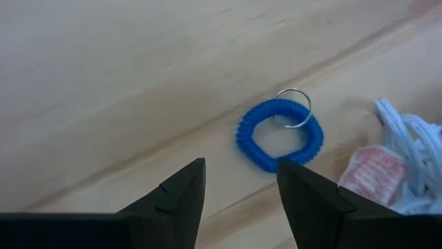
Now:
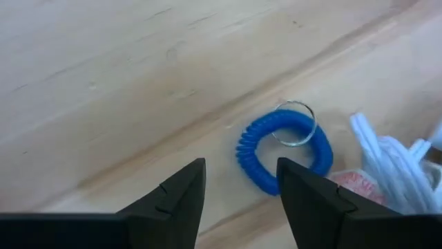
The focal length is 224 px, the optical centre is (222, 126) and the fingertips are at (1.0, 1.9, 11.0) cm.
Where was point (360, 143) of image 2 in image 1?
[387, 122]
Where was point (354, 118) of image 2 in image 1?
[380, 102]
